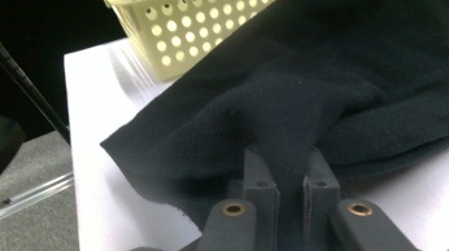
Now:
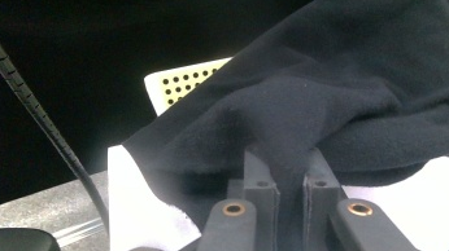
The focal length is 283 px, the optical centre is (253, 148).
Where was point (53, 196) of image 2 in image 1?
[35, 150]
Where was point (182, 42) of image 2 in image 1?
out of view
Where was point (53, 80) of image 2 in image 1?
[4, 20]
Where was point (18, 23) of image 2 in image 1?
out of view
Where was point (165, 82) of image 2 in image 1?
out of view
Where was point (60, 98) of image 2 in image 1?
[17, 41]
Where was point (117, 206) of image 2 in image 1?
[75, 95]
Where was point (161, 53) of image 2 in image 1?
out of view
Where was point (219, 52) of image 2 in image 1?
out of view
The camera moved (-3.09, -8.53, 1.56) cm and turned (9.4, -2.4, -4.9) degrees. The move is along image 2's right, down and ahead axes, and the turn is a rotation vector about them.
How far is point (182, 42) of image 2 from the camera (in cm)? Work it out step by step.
Match in image 1: out of view, so can't triangulate
Depth by eye ≈ 108.5 cm
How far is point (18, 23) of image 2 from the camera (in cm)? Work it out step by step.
Match in image 1: out of view, so can't triangulate
Depth by eye ≈ 87.1 cm
